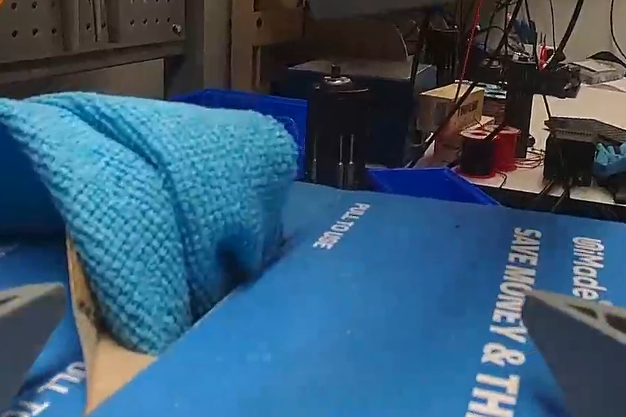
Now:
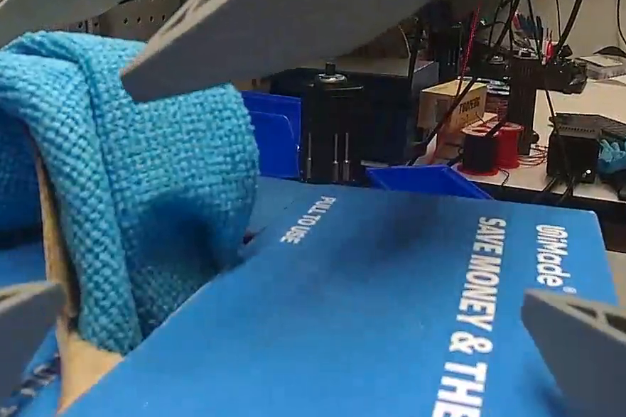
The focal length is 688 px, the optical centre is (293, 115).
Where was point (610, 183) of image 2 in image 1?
[605, 186]
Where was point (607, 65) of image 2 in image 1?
[600, 69]
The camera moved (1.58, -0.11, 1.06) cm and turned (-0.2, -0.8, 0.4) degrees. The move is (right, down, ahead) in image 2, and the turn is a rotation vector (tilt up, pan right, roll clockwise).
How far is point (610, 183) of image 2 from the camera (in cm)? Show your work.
In image 1: (605, 186)
Lens distortion: small
With the camera's turn undone = (605, 186) rotated by (0.2, 0.8, -0.4) degrees = (617, 182)
Disparity in x = 617 - 610 = 7 px, too small to triangulate
Depth ≈ 100.3 cm
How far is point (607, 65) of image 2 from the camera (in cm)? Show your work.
In image 1: (600, 69)
Lens distortion: small
With the camera's turn undone = (600, 69) rotated by (0.2, 0.8, -0.4) degrees = (611, 64)
Disparity in x = 611 - 607 = 4 px, too small to triangulate
Depth ≈ 211.0 cm
